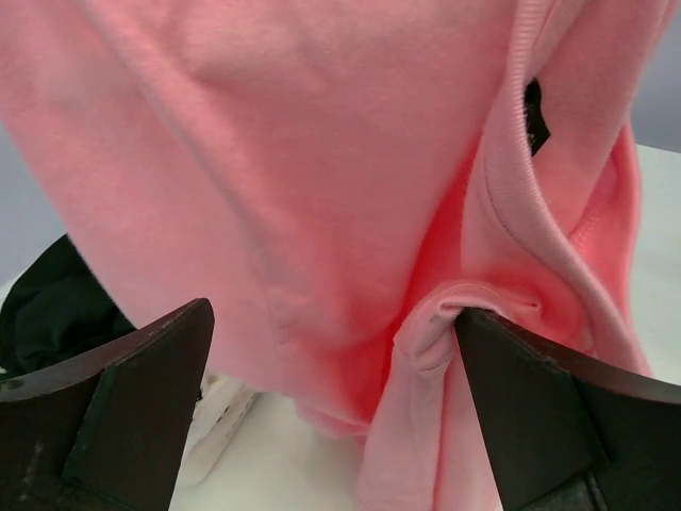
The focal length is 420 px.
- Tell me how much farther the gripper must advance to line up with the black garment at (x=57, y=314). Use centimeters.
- Around 9.4 cm to go.
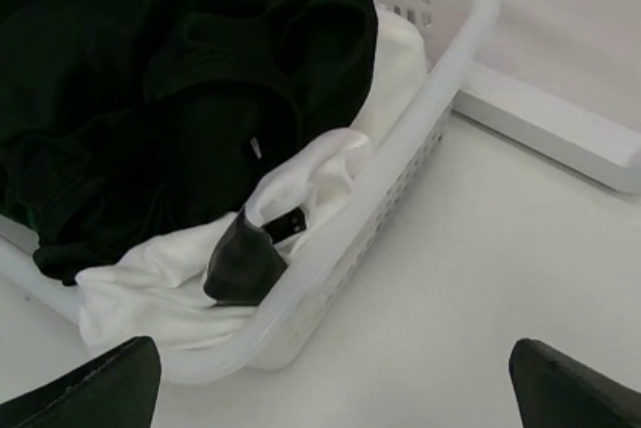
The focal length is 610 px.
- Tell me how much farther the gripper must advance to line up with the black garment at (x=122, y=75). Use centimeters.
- Around 15.4 cm to go.
